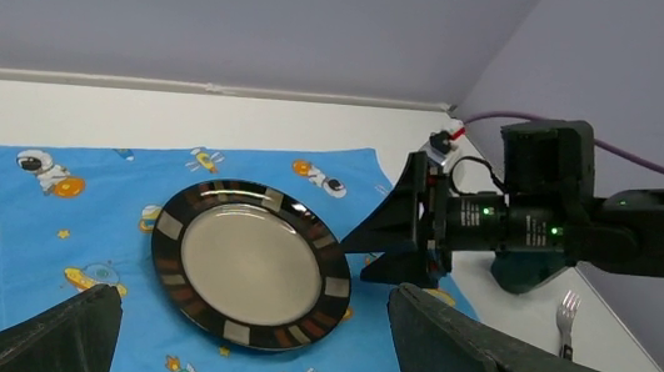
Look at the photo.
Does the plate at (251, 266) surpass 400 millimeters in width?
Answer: No
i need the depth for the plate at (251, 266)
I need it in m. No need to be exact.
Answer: Maybe 0.53 meters.
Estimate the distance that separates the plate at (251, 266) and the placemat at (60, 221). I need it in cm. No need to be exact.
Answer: That's roughly 20 centimeters.
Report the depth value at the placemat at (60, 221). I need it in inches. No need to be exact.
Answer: It's about 19 inches away.
